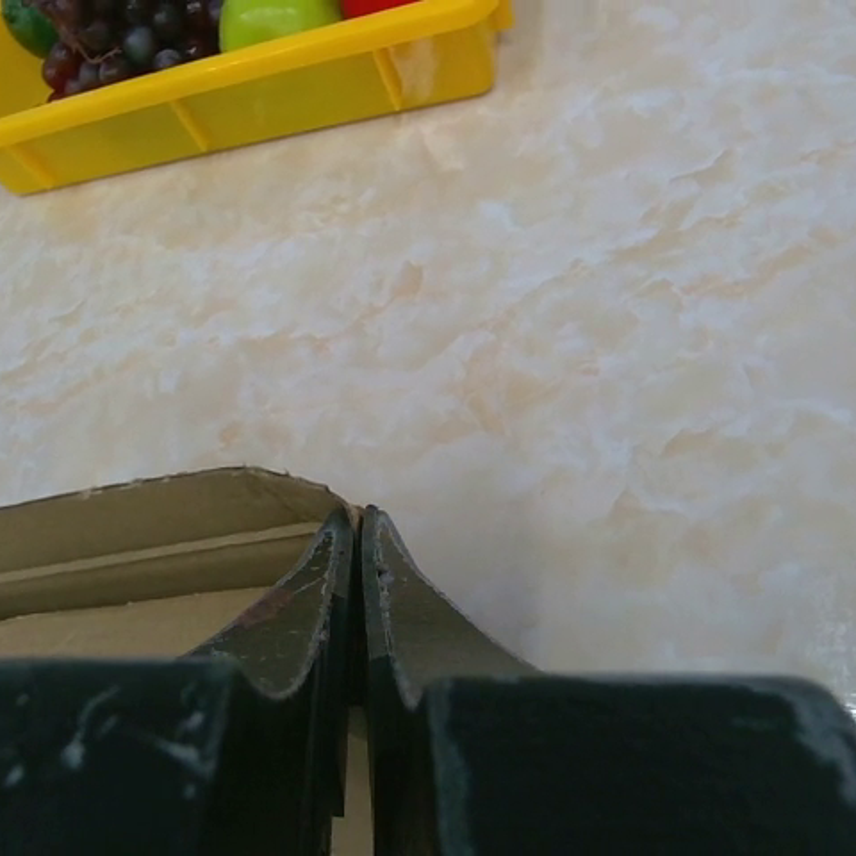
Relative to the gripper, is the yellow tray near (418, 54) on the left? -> no
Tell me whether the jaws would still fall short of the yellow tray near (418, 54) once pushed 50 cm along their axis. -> no
